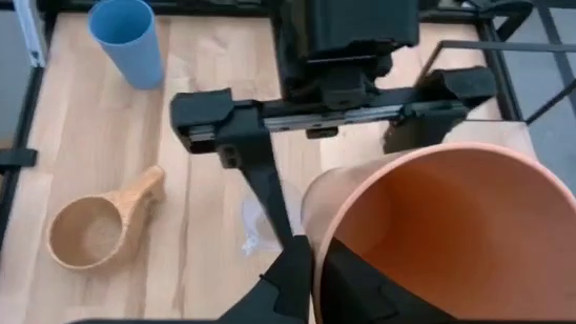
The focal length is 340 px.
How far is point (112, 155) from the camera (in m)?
0.476
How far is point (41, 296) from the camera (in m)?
0.409
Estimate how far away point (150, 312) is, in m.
0.412
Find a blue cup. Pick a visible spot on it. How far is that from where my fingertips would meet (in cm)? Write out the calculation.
Where the fingertips would meet: at (311, 248), depth ≈ 10.9 cm
Blue cup: at (122, 21), depth ≈ 45.0 cm
Ahead = object depth - fingertip depth = 45.0 - 10.9 = 34.1 cm
Right of the fingertips ≈ -22.0 cm
Down from the fingertips ≈ -24.5 cm
Straight-line distance = √(ahead² + right² + down²) = √(34.1² + (-22.0)² + (-24.5)²) = 47.4 cm
